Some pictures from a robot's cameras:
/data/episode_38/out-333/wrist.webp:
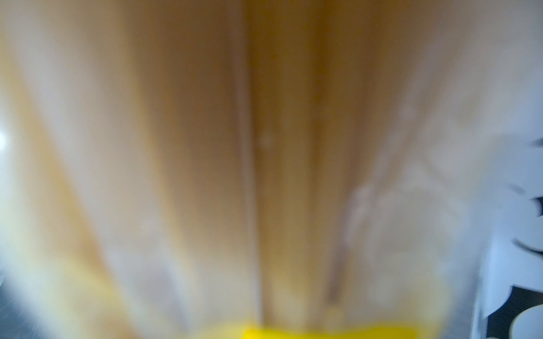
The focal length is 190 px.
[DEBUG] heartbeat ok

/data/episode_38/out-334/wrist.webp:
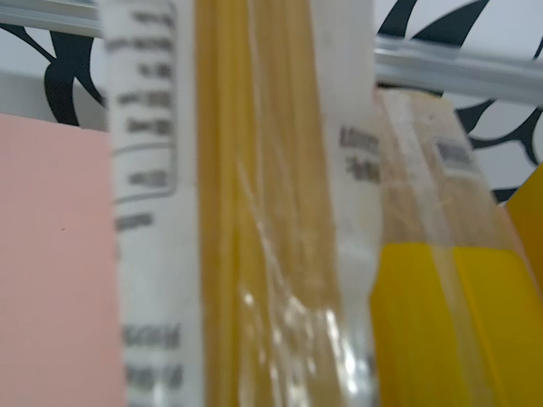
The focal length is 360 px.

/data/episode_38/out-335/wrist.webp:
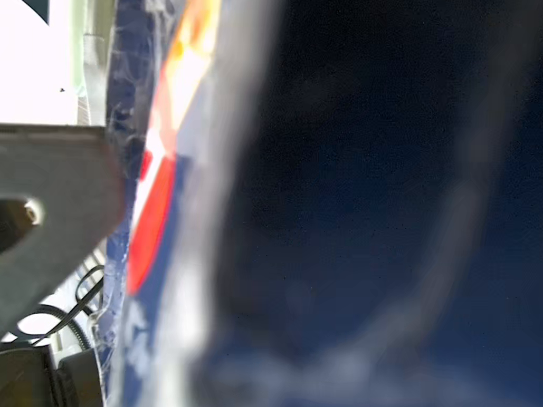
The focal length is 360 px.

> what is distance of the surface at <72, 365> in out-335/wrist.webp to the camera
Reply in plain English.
Approximately 11.5 inches.
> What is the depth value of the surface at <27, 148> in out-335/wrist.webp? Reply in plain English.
Depth: 2.4 inches.
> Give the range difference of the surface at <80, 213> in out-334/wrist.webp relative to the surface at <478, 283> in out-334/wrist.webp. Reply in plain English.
The surface at <80, 213> in out-334/wrist.webp is farther by 1.3 inches.
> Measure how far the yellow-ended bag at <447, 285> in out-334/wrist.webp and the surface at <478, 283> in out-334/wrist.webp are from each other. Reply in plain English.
It's about 0.6 inches.
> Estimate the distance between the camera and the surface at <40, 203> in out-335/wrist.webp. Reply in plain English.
2.5 inches from the camera.
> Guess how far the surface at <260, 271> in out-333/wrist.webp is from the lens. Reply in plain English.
5.0 inches or so.
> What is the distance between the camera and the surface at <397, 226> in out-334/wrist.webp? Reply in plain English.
6.7 inches from the camera.
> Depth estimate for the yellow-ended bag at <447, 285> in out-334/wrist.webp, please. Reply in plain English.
Approximately 5.9 inches.
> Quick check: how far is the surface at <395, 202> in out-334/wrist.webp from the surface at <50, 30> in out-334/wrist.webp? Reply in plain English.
About 16.0 inches apart.
